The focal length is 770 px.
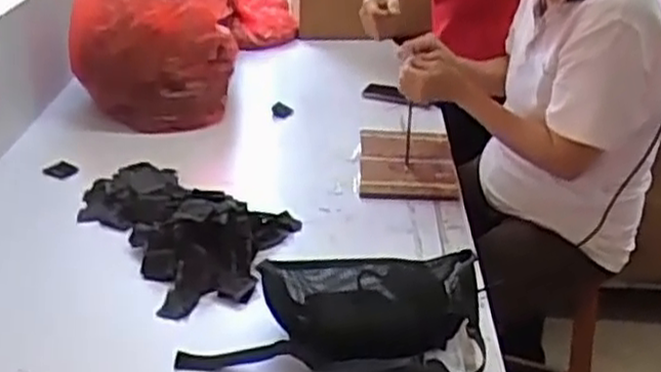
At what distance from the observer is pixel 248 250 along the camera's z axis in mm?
1192

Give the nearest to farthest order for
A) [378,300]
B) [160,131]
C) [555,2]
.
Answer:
[378,300]
[555,2]
[160,131]

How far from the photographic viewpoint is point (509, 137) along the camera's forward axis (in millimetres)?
1469

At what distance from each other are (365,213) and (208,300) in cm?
37.3

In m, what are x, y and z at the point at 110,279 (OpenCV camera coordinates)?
(-0.342, 0.145, 1.207)

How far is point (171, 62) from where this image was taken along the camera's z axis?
161.9 centimetres

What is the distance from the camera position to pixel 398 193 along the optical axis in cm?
143.1

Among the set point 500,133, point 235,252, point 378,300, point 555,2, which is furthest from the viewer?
point 500,133

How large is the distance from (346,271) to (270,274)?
0.110 m

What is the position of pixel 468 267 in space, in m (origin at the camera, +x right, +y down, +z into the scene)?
(0.188, 0.112, 1.046)

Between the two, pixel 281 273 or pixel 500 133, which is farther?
pixel 500 133

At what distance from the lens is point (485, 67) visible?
146.0 centimetres

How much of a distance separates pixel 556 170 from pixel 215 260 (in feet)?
2.039

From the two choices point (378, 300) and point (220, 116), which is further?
point (220, 116)

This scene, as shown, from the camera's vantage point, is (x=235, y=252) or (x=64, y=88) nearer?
(x=235, y=252)

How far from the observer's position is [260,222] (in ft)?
4.092

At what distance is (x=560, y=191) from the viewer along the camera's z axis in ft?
4.455

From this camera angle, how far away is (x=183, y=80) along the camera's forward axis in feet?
5.415

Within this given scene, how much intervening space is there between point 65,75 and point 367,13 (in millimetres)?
662

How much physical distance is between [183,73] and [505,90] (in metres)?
0.671

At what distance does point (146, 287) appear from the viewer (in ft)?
3.759

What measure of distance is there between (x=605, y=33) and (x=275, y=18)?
1208mm

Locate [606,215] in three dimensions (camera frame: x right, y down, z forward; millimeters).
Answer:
(459, 49, 1274)
